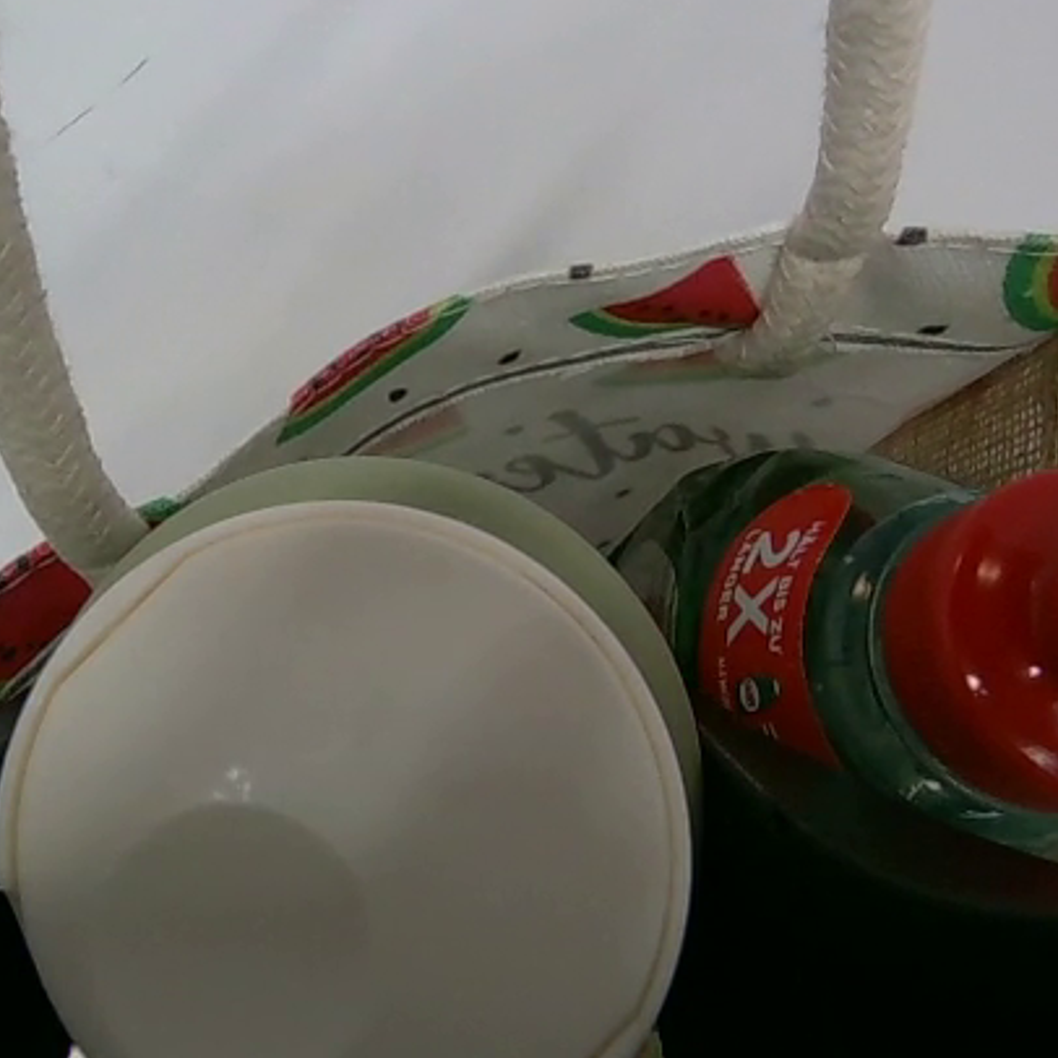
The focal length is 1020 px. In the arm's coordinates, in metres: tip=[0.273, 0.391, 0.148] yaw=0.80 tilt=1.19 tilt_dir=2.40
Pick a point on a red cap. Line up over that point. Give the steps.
Red cap: at (1043, 613)
Going straight down, the gripper lands at: (373, 666)
Offset right in the image ≈ 0.059 m
Offset up in the image ≈ -0.009 m (measured parallel to the ground, though from here the point appears above the landing spot)
Image right, in the arm's axes = (cos(yaw), sin(yaw)) = (cos(0.80), sin(0.80)) = (0.697, 0.717)
Image up, in the arm's axes = (-sin(yaw), cos(yaw)) = (-0.717, 0.697)
Move = offset right × image right + offset up × image up = 0.059 × (0.697, 0.717) + (-0.009) × (-0.717, 0.697) = (0.048, 0.036) m
New position = tip + move = (0.273, 0.391) + (0.048, 0.036) = (0.321, 0.427) m
Distance to move = √(0.048² + 0.036²) = 0.060 m
Lined up to begin with (within 0.02 m)? 0.060 ≥ 0.02, so no
